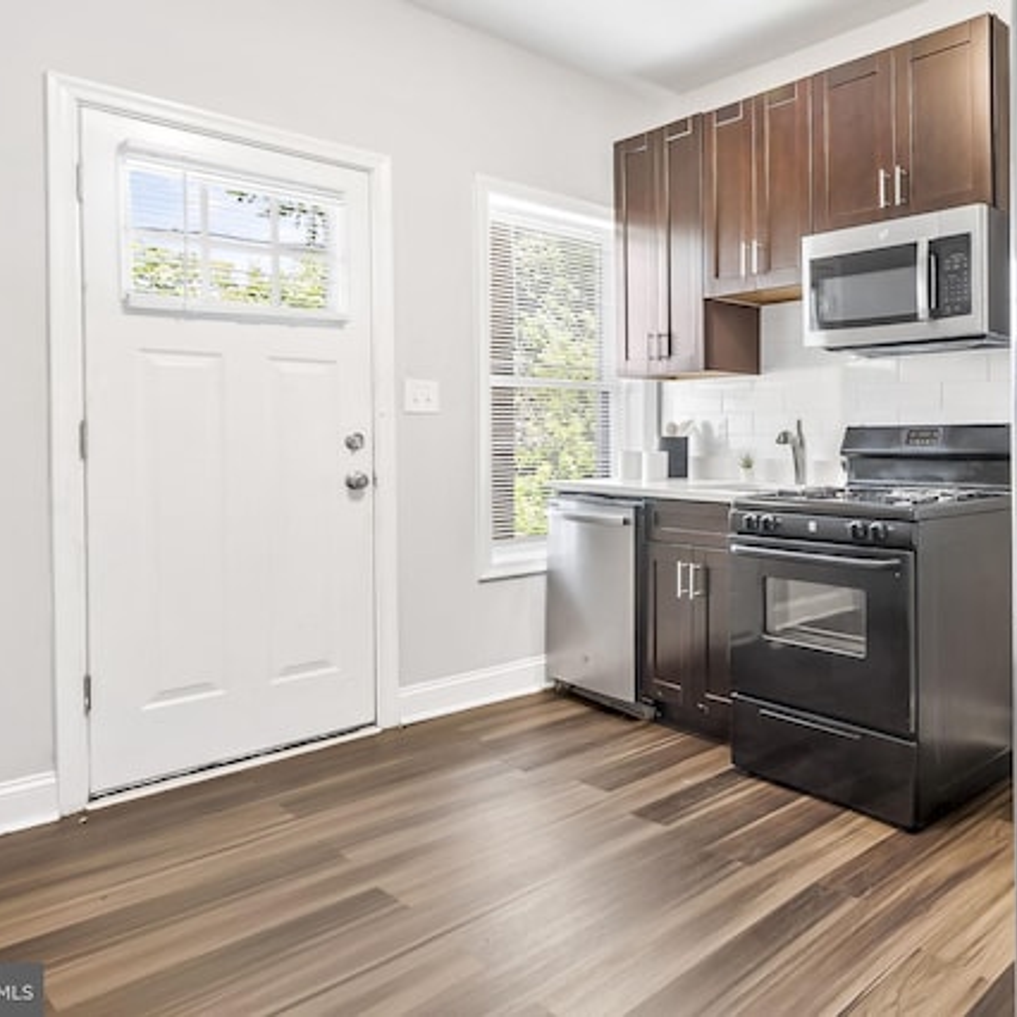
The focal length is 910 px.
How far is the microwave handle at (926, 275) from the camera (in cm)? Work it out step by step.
Endpoints: (926, 239), (927, 322)
Physical size: about 26.6 cm
Size in pixels = sqrt((927 - 926)^2 + (322 - 239)^2) = 83 px
Distance from the camera = focal length * physical size / size in pixels = 910 * 26.6 / 83 = 291.6 cm
